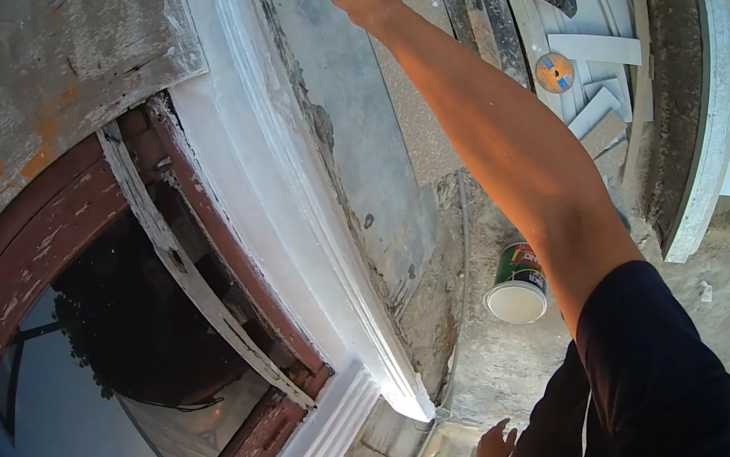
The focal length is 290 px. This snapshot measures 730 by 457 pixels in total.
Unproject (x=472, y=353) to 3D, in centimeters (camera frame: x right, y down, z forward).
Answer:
(56.7, 67.3, 138.8)

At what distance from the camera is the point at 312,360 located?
54.8 cm

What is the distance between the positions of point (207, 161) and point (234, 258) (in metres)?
0.147

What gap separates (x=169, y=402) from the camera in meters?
0.625

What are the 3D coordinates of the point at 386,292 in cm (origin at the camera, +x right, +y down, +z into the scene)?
(4.7, 14.1, 63.3)

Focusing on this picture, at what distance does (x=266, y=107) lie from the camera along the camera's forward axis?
306mm

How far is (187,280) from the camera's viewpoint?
32.1 cm

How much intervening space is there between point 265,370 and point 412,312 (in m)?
0.427

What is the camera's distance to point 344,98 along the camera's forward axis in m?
0.474

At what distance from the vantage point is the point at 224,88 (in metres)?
0.306

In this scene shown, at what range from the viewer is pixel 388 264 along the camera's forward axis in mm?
627

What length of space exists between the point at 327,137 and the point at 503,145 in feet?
1.072

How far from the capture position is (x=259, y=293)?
440mm

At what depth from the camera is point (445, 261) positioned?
919 mm

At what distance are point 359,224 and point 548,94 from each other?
1.689 feet

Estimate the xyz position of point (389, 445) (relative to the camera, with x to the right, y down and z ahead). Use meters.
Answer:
(0.157, 1.572, 1.678)

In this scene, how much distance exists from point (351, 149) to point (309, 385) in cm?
47.4
